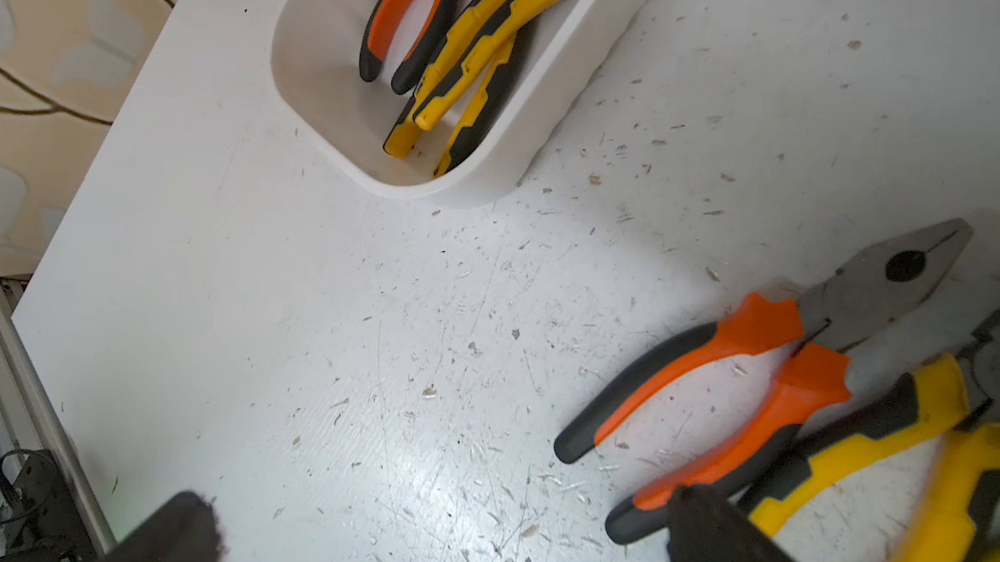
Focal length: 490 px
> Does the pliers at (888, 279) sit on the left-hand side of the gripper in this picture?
Nope.
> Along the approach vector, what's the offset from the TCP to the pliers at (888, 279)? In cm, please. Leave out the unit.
8.7
